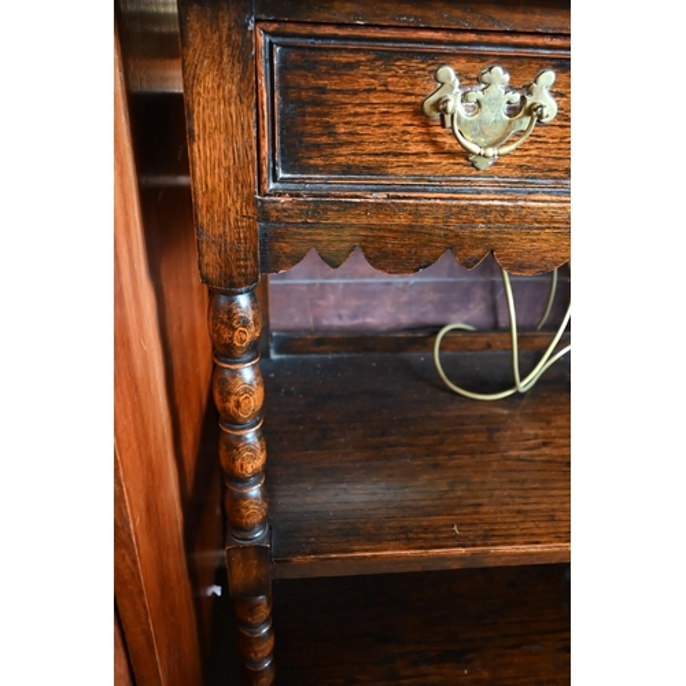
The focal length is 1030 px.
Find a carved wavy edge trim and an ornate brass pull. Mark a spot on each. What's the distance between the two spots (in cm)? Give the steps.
Carved wavy edge trim: at (427, 255), depth ~ 77.3 cm
Ornate brass pull: at (490, 111), depth ~ 72.6 cm
Offset in the image plane ~ 10.6 cm
Depth offset = 77.3 - 72.6 = 4.7 cm
Total distance = sqrt(offset in the image plane**2 + depth offset**2) = sqrt(10.6**2 + 4.7**2) = 11.6 cm
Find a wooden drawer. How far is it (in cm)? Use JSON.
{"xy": [386, 120], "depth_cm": 72.7}
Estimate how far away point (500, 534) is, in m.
0.885
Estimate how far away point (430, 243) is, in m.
0.768
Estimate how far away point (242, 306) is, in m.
0.768
